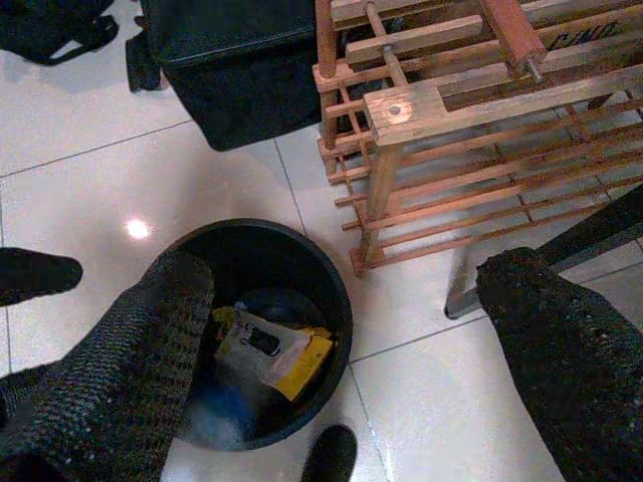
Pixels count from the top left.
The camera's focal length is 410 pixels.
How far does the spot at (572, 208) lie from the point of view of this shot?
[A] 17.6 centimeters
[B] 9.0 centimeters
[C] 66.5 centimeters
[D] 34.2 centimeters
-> C
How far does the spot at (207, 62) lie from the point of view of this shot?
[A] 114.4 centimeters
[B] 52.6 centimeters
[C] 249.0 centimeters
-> B
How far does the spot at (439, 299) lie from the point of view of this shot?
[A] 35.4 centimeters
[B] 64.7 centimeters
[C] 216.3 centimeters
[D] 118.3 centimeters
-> B
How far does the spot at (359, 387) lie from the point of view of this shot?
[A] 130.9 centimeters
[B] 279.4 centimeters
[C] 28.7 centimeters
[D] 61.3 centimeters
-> D
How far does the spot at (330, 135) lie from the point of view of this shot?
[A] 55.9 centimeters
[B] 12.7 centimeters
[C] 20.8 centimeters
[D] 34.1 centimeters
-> A
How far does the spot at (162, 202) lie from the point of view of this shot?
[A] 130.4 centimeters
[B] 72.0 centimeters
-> B
